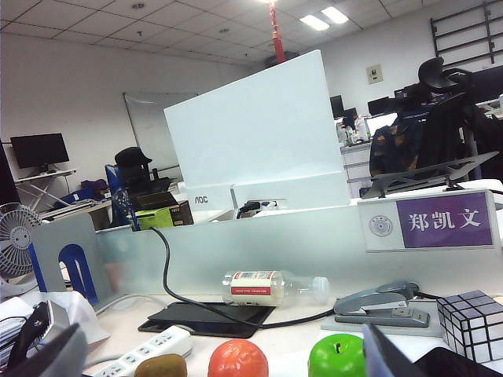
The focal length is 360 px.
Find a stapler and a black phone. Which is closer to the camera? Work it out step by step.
Stapler: at (381, 305), depth: about 52.7 cm
Black phone: at (187, 316), depth: about 69.3 cm
Comparison: 52.7 < 69.3
Closer to the camera: stapler
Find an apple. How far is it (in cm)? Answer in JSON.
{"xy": [335, 356], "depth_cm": 37.5}
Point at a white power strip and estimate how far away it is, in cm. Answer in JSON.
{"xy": [174, 341], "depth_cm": 56.5}
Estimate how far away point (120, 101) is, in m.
4.740
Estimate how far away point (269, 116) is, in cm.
80.5
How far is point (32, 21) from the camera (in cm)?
360.1
